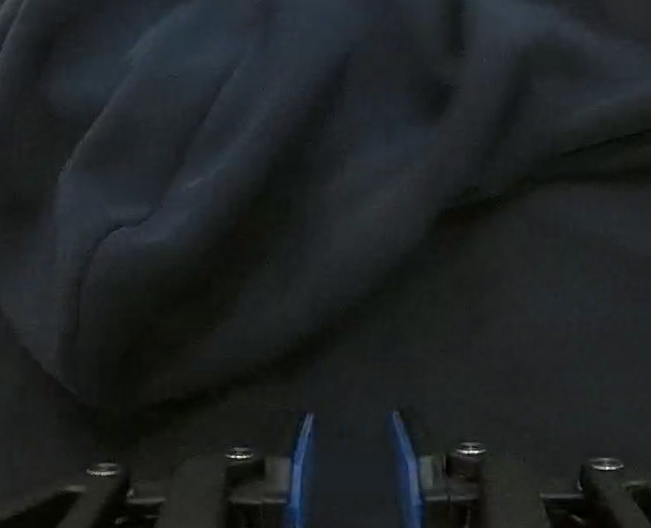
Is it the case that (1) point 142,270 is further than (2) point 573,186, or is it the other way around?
(2) point 573,186

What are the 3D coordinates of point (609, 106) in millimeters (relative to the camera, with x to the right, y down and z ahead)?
(116, -66, 229)

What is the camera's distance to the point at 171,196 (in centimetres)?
20.5

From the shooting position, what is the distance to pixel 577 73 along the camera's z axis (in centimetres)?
24.0

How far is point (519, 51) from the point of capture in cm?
23.2

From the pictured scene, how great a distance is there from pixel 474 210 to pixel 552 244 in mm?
34

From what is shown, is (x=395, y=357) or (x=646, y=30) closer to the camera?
(x=395, y=357)

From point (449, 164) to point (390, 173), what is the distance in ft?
0.070

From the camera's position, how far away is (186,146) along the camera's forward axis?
8.73 inches

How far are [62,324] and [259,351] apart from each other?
66mm

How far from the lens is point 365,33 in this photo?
251mm

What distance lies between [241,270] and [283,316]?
0.068ft

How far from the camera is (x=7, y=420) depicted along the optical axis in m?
0.214

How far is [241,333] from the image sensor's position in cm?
20.3

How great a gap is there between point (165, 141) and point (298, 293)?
7.6 centimetres

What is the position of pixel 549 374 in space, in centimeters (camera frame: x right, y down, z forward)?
(7.7, 3.8, 20.0)

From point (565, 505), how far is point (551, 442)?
0.110m

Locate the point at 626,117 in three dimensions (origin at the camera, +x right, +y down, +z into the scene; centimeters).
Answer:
(12.3, -6.2, 22.8)

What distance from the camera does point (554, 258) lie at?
22.5 centimetres

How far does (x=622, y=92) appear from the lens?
23.1 cm

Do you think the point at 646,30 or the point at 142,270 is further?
the point at 646,30
